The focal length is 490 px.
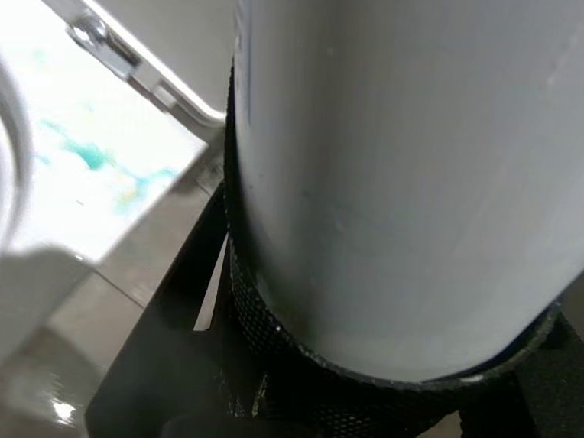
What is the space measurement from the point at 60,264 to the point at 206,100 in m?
0.182

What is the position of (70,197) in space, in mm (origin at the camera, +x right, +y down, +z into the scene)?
(-176, -17, 390)

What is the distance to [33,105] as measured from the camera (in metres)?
0.390

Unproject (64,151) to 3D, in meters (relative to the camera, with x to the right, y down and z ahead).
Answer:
(-0.184, -0.054, 0.396)

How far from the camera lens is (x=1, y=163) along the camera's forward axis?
1.446 feet

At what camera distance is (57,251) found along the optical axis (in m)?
0.376

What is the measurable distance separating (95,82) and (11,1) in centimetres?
8.8

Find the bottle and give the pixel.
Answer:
[418,154]

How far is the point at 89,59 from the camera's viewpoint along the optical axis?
425 millimetres

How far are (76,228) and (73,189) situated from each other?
3.1 cm

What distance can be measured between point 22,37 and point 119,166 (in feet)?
0.417

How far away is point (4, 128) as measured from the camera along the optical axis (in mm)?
433

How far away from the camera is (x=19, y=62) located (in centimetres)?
39.1

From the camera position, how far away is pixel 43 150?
1.272 feet

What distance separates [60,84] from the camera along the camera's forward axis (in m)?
0.406
